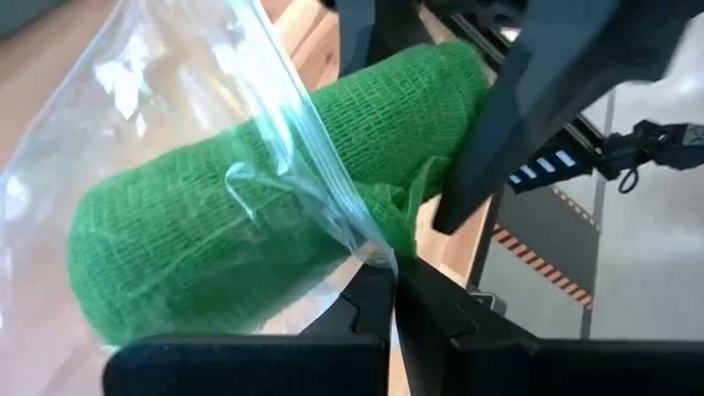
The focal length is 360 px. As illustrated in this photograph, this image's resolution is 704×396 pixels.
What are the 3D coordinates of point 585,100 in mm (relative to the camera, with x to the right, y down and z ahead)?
(65, -28, 100)

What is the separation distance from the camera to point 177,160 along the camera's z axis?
0.278 feet

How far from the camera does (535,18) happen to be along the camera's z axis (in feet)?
0.288

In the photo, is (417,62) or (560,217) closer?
(417,62)

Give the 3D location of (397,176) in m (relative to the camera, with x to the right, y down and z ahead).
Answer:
(0.012, -0.007, 0.095)

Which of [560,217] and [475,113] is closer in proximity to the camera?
[475,113]

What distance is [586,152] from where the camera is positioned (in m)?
0.712

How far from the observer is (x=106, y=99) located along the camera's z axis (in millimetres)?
306

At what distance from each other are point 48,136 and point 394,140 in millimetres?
337

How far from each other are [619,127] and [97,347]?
3.141 meters

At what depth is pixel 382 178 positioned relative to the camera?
0.093m

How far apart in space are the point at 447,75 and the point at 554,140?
0.725 meters

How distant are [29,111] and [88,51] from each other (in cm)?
7.8

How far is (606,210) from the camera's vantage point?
2198 mm

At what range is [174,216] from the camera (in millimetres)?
78

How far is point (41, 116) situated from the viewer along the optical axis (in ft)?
1.024

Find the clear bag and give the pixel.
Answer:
(165, 121)

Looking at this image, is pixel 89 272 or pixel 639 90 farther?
pixel 639 90
